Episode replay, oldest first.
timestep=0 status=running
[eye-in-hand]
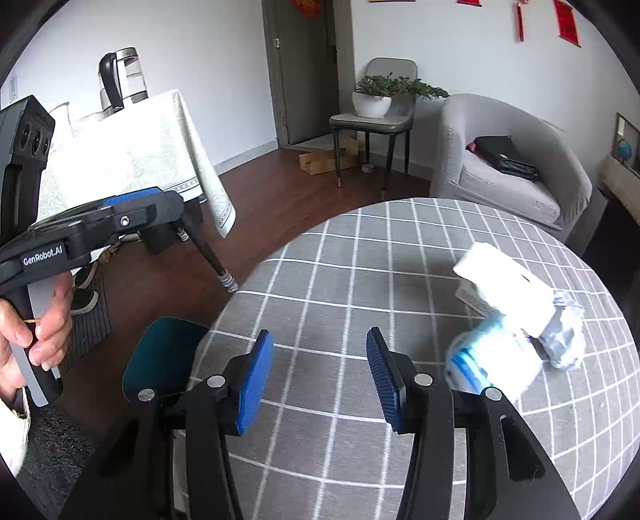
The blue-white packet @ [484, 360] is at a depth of 113mm.
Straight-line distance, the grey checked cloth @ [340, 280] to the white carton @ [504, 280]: 126mm.
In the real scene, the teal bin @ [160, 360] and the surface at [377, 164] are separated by 1723mm, point to point.
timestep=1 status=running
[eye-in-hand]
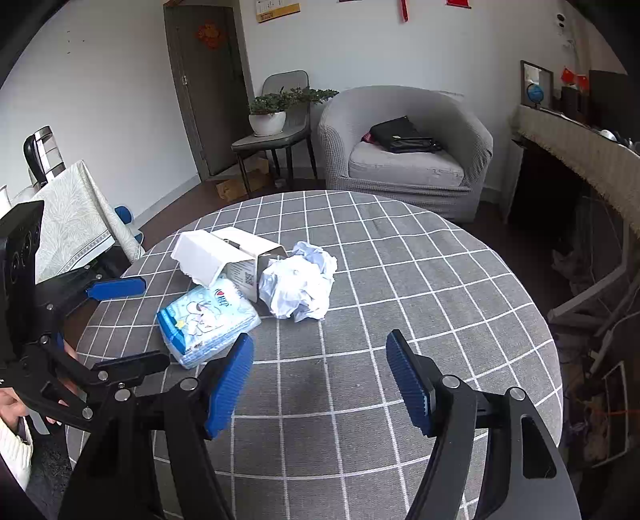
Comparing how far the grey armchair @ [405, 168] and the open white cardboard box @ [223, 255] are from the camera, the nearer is the open white cardboard box.
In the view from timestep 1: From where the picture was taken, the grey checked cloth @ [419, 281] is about 202mm away.
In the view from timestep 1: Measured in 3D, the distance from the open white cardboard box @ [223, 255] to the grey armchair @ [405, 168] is 882mm.
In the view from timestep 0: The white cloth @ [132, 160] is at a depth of 394mm.
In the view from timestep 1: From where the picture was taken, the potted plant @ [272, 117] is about 1176mm away.
